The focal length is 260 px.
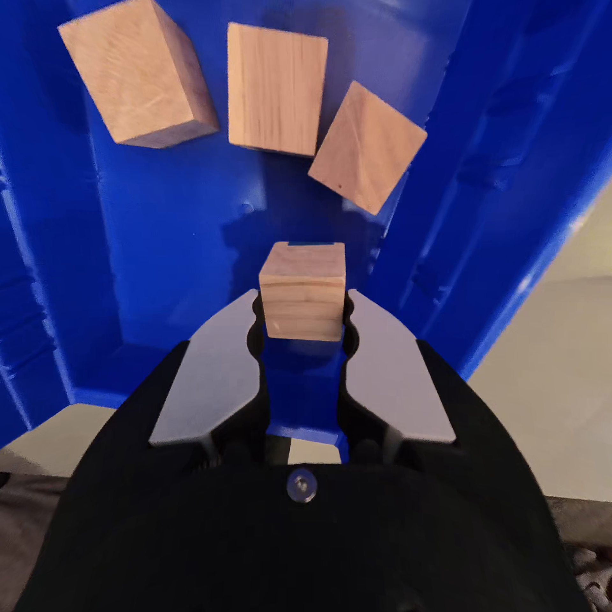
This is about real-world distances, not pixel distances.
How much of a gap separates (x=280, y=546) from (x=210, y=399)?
0.039 m

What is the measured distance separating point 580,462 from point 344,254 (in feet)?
1.296

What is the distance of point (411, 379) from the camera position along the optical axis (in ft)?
0.255

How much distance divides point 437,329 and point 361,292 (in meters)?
0.084

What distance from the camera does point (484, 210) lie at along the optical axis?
93 mm

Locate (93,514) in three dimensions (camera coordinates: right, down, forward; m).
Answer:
(-0.041, 0.040, 0.049)

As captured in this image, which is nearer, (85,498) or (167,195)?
(85,498)

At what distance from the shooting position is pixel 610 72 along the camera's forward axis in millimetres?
63

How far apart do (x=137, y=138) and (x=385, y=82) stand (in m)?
0.125

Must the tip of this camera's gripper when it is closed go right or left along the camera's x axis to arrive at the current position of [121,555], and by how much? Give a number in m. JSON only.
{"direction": "left", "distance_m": 0.029}

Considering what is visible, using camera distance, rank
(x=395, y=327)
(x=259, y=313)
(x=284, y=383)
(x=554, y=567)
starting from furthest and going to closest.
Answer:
(x=284, y=383) > (x=259, y=313) > (x=395, y=327) > (x=554, y=567)

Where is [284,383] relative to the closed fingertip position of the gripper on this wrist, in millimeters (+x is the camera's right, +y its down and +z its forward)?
(-17, 73, 77)

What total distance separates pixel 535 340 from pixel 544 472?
8.47 inches

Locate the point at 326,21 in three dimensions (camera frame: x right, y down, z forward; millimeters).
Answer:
(10, -135, 122)

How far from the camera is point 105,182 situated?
0.158m

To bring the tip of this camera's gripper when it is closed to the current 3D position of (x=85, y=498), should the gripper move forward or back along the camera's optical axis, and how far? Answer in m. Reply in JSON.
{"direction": "back", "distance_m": 0.094}

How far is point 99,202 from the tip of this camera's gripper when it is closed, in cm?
14.3

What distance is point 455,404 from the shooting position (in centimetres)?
7.1

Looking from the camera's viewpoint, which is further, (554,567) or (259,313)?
(259,313)

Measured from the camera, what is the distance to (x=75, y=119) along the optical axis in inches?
5.35

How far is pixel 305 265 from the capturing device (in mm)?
117

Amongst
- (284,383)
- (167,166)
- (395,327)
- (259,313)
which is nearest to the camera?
(395,327)

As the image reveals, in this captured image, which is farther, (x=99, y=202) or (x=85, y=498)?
(x=99, y=202)

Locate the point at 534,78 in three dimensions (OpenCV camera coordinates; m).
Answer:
(0.072, -0.072, 0.081)

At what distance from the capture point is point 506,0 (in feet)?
0.319

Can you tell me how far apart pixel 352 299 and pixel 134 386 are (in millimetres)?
178

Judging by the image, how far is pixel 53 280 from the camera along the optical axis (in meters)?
0.146
